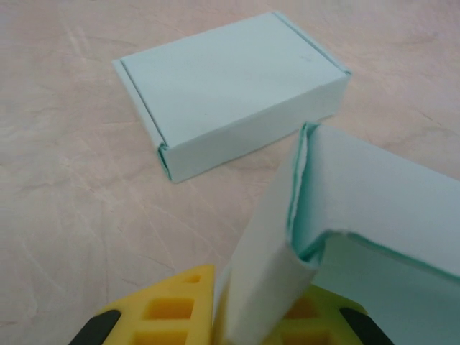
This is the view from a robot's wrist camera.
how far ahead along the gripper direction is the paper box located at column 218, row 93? 5in
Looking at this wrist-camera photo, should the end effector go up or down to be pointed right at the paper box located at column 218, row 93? Up
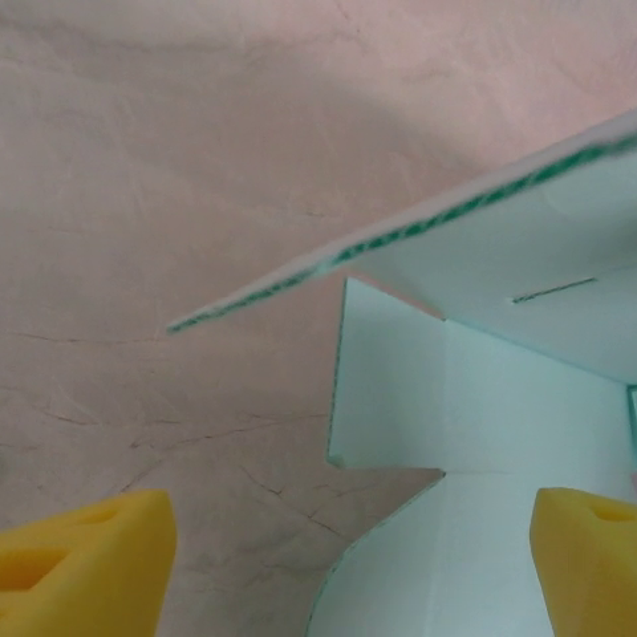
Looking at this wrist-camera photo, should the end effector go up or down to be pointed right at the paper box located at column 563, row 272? Up
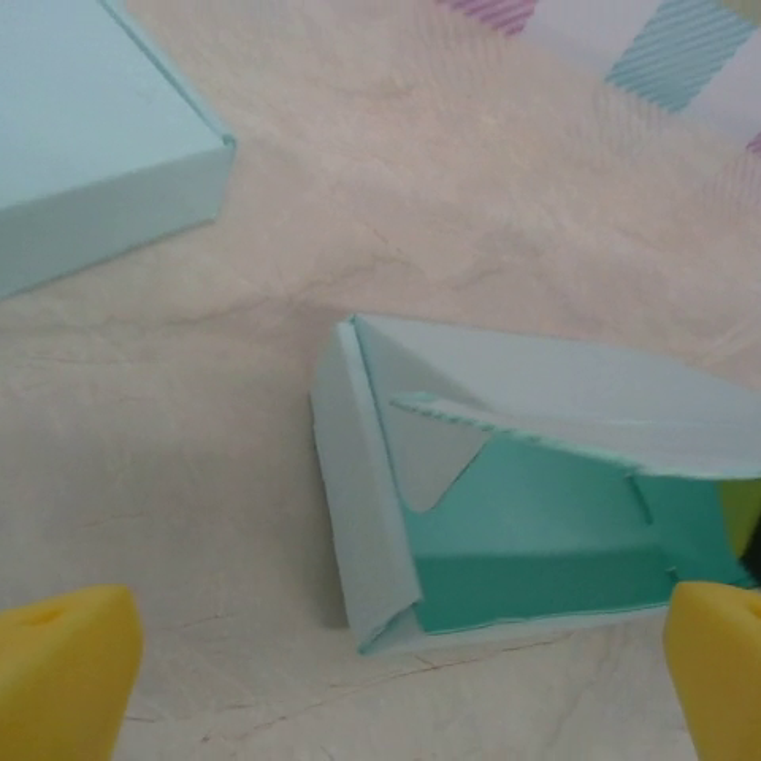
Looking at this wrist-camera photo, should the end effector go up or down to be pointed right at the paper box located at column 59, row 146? Up
